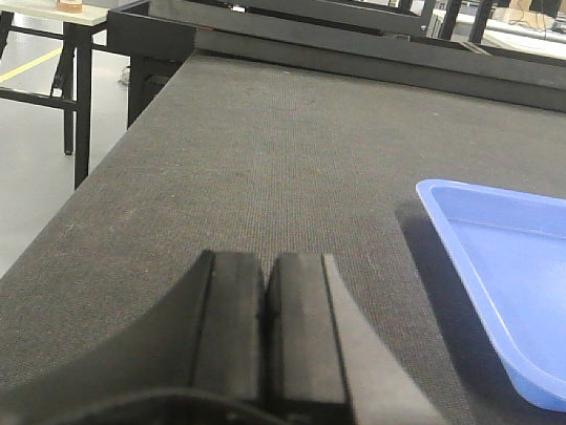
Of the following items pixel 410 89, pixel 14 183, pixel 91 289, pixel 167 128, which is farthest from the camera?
pixel 14 183

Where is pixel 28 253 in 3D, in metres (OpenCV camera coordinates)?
(-0.166, 0.027, 0.336)

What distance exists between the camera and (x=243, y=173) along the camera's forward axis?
1.656ft

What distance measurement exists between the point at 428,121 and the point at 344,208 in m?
0.368

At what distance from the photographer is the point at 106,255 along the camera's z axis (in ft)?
1.133

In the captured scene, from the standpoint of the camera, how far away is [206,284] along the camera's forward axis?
96mm

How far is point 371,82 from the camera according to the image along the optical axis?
0.930 metres

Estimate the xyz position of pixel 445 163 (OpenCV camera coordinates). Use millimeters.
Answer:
(194, -59, 631)

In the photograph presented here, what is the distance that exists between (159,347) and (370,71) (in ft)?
3.040

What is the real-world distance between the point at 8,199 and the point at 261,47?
4.124 feet

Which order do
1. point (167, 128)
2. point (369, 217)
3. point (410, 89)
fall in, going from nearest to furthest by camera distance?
point (369, 217) → point (167, 128) → point (410, 89)

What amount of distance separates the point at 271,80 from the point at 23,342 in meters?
0.655

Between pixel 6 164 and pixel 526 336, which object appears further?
pixel 6 164

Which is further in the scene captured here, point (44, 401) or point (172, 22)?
point (172, 22)

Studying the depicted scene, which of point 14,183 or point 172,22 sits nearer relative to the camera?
point 172,22

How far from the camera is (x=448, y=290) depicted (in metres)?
0.376

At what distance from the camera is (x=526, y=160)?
69.1cm

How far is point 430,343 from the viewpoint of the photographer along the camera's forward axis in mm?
331

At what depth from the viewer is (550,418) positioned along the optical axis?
0.292m

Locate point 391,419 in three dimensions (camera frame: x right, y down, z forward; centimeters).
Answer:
(1.4, 2.6, 7.0)

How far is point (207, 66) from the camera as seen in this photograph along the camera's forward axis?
879 mm

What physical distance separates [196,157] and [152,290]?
0.220 m

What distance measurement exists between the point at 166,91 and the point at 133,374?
0.711 metres
